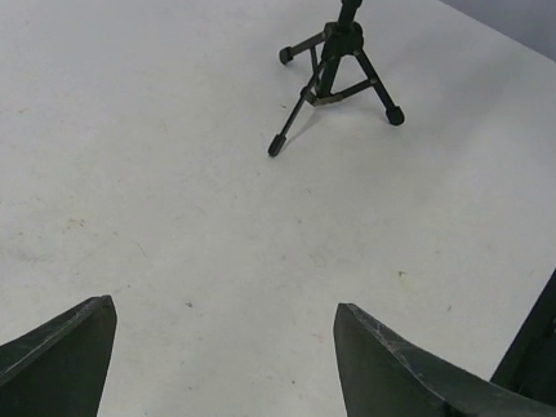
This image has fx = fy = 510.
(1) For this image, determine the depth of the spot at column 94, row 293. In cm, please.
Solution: That's 39.7 cm.
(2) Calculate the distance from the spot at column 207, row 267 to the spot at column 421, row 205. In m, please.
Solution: They're about 0.222 m apart.
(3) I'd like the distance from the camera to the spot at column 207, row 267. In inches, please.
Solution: 16.9 in or so.
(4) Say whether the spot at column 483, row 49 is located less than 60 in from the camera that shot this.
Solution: Yes
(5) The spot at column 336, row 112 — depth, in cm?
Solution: It's roughly 57.0 cm from the lens.
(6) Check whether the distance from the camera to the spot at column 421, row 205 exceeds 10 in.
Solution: Yes
